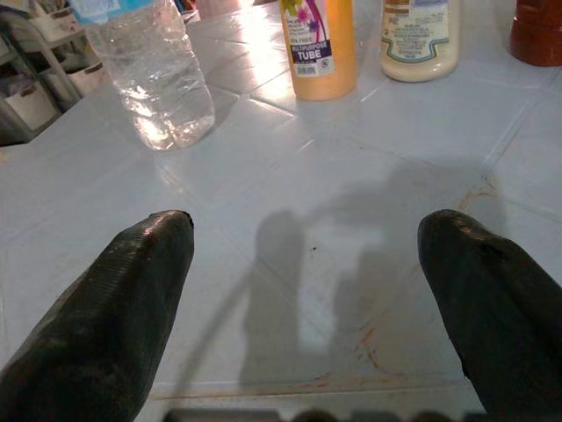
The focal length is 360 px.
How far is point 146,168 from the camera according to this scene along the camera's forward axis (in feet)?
0.897

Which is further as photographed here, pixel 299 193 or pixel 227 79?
pixel 227 79

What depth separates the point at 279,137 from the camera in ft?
0.862

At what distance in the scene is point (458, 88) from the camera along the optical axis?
0.258 meters

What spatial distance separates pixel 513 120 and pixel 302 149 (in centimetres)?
13.0

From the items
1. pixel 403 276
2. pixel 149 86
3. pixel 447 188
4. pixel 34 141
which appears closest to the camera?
pixel 403 276

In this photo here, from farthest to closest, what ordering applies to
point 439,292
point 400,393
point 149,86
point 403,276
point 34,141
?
point 34,141
point 149,86
point 403,276
point 400,393
point 439,292

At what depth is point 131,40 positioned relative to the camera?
0.724ft

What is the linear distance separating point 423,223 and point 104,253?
0.082m

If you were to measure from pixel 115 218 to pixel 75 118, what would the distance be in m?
0.249

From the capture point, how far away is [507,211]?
163mm

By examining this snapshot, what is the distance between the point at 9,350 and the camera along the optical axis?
0.166 metres

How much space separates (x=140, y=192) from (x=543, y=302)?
0.237 metres

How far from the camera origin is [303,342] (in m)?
0.138

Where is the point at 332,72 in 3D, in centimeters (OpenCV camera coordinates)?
(3.6, -10.4, 26.8)

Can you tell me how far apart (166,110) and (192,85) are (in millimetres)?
27

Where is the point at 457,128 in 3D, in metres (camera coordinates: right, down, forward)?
(0.107, -0.051, 0.220)

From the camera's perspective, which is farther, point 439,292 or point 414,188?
point 414,188

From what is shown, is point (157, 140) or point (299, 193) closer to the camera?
point (299, 193)

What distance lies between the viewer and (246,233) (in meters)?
0.190

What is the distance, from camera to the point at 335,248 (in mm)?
169

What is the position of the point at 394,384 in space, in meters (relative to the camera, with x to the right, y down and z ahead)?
(0.037, 0.058, 0.119)

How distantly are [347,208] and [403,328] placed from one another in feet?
0.235
